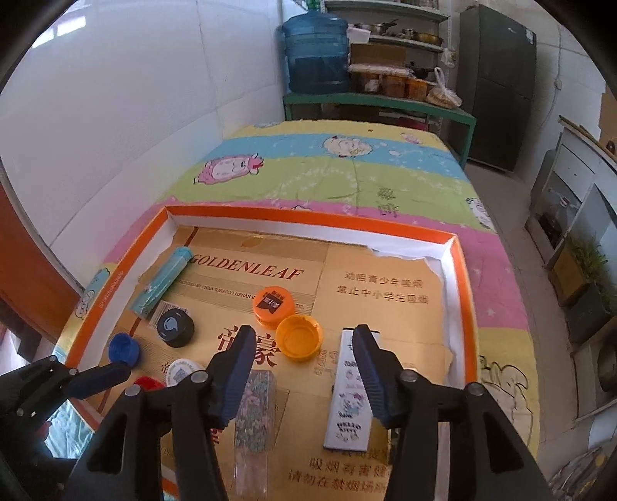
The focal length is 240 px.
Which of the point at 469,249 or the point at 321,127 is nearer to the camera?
the point at 469,249

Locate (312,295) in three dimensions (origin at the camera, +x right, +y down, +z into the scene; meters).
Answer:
(0.005, 0.020, 0.181)

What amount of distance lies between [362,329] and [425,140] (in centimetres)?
48.8

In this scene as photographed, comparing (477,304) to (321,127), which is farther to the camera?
(321,127)

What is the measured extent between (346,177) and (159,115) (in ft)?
1.093

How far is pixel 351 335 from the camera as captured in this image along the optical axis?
0.145 meters

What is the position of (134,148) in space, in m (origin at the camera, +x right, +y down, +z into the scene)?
(-0.262, -0.185, 0.256)

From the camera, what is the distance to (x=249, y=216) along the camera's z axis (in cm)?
21.7

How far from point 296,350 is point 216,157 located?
40.2 centimetres

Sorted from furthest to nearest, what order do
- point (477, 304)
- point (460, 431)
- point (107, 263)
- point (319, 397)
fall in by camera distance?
point (107, 263) → point (477, 304) → point (319, 397) → point (460, 431)

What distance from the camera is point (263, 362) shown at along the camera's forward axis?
149 mm

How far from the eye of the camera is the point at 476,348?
0.364 feet

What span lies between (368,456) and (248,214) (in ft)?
0.714

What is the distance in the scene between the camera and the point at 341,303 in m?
0.175

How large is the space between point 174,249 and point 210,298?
72 millimetres

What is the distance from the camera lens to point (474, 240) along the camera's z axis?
0.213 meters

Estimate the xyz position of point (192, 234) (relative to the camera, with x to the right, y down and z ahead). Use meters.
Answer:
(-0.126, -0.038, 0.240)

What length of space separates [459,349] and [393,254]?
4.04 inches

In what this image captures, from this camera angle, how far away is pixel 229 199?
0.284 m

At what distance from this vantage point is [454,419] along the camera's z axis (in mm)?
60

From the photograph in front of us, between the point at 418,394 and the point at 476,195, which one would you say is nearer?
the point at 418,394

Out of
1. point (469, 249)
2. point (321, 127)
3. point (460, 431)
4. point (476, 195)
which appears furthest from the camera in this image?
point (321, 127)

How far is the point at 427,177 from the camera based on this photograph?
30.0 cm
